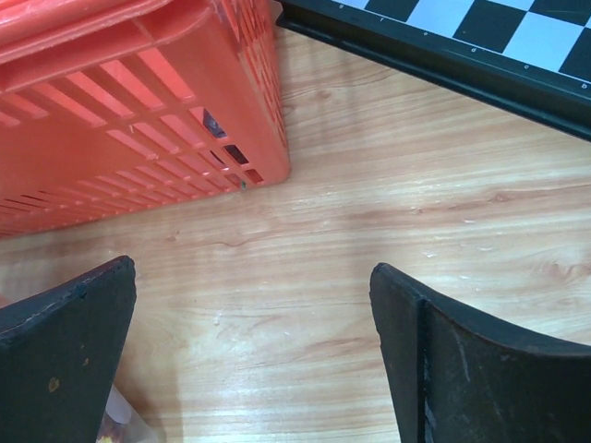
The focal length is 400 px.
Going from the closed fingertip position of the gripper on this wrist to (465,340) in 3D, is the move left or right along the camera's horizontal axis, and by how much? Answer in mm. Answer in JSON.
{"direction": "right", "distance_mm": 49}

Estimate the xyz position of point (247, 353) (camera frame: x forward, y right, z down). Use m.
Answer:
(0.305, -0.037, 0.102)

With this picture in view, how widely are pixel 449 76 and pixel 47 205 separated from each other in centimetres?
32.0

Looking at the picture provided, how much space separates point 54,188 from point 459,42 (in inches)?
11.66

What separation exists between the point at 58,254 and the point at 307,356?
256 millimetres

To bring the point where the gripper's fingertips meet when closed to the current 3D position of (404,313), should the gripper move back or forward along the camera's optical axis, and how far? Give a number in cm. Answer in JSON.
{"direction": "back", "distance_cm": 3.7}

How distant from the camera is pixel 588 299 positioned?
267 mm

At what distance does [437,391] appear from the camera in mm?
92

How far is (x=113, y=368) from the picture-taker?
0.125 metres

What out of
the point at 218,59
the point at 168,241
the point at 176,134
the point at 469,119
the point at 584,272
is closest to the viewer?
the point at 218,59

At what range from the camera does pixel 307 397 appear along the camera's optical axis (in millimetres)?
289

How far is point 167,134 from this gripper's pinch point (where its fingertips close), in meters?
0.093

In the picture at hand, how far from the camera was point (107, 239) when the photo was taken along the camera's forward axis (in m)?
0.357

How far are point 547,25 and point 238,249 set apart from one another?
10.64 inches

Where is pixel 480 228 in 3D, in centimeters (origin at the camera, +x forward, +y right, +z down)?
(29.1, 13.1, 0.5)

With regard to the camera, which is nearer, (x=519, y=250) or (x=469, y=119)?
(x=519, y=250)

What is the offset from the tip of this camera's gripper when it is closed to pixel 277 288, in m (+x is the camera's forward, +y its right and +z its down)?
(0.164, 0.002, 0.035)

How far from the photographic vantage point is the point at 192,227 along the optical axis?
1.116 feet

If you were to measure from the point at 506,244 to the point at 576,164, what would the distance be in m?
0.073

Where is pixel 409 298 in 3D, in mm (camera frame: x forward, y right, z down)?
(108, 30, 21)

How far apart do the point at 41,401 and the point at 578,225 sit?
316mm

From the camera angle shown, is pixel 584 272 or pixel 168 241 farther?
pixel 168 241

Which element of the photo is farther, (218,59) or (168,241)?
(168,241)

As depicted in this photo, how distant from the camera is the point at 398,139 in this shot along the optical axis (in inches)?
12.51

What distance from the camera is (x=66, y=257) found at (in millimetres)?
363

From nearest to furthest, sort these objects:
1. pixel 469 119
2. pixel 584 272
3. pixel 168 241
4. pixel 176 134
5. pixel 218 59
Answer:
pixel 218 59, pixel 176 134, pixel 584 272, pixel 469 119, pixel 168 241

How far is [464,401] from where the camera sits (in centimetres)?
7.9
